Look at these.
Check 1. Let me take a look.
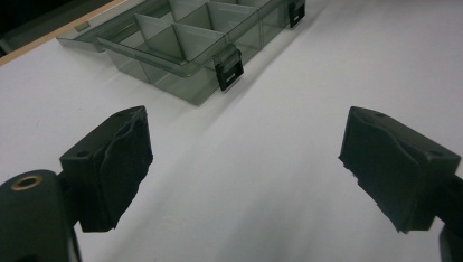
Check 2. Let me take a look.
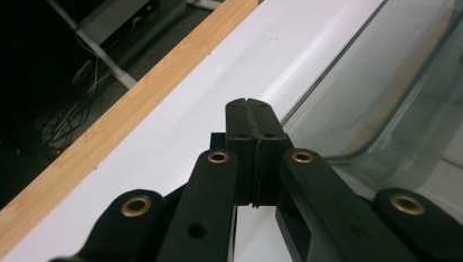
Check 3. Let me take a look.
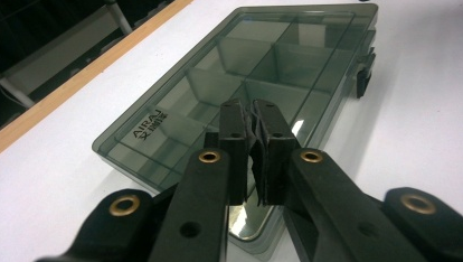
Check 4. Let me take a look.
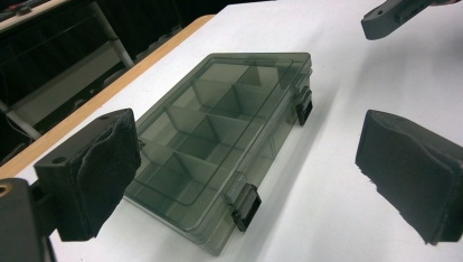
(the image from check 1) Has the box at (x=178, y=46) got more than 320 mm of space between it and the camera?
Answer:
no
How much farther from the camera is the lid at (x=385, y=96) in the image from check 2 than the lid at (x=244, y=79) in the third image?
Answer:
30 mm
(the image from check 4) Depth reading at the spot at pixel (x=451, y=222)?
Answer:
61 mm
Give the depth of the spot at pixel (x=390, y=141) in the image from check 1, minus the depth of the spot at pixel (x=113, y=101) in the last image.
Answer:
-317 mm
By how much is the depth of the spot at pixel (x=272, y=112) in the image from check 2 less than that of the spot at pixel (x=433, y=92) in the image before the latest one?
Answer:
75 mm
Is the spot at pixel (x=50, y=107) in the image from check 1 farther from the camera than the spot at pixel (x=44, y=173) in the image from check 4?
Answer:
yes
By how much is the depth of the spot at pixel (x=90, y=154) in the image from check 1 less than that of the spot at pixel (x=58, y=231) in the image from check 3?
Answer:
118 mm
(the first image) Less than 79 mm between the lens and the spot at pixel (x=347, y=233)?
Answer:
no
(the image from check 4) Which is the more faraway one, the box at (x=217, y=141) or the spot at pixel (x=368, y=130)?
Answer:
the box at (x=217, y=141)
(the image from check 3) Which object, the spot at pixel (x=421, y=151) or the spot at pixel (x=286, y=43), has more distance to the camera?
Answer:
the spot at pixel (x=286, y=43)
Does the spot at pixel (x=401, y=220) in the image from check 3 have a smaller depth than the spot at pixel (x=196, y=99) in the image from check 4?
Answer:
yes
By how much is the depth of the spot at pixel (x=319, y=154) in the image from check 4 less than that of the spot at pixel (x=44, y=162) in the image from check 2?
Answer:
995 mm
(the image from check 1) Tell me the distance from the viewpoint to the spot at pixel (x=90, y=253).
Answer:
135 mm
